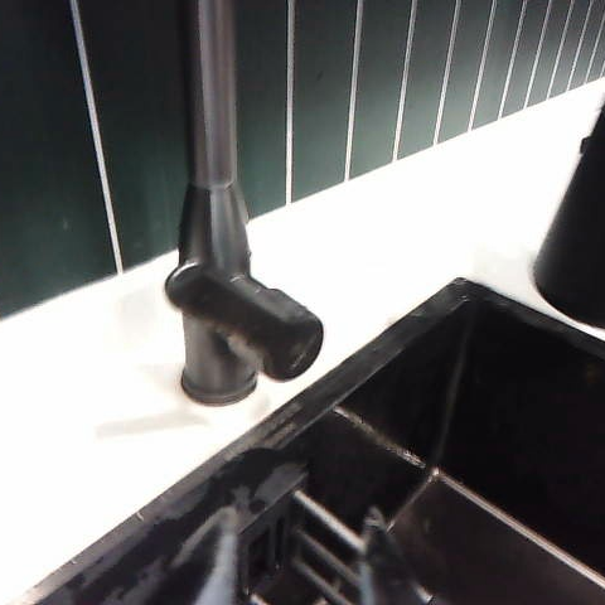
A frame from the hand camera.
the faucet left/right from fingers (mm; use signs: + is left):
+42
